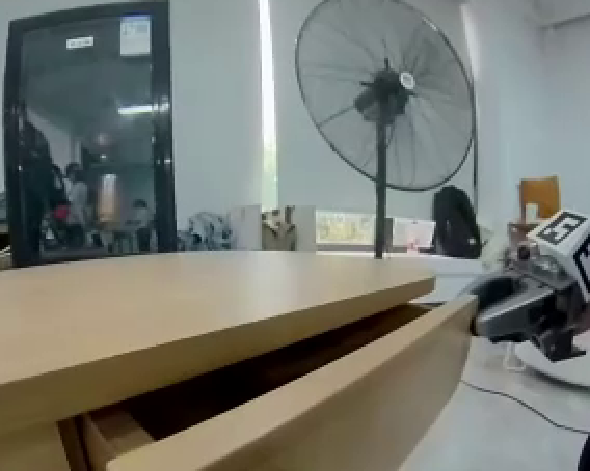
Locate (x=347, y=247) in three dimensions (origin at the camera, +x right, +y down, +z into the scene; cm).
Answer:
(34.7, 7.6, 212.9)

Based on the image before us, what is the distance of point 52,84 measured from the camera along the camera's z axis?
577mm

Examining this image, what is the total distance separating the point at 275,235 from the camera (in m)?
1.585

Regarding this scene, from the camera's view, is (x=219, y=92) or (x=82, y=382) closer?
(x=82, y=382)

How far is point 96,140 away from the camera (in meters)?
0.616

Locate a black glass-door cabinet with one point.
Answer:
(88, 129)

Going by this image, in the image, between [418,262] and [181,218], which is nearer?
[181,218]

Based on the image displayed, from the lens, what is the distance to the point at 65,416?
0.062 meters

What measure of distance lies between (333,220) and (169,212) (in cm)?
147.1

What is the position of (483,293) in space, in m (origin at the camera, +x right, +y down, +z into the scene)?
(0.238, 0.060, 0.381)

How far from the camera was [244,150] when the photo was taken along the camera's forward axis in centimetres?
179.9

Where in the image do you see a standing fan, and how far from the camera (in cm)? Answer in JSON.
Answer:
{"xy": [387, 65], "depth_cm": 124.1}

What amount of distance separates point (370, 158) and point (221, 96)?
94.2 cm

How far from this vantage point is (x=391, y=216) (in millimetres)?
2231

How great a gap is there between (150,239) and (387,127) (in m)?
1.009

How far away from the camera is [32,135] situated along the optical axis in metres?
0.558

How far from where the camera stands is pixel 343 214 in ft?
6.744

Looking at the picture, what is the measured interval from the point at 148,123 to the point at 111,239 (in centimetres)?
27.0

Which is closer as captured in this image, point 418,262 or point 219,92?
point 219,92
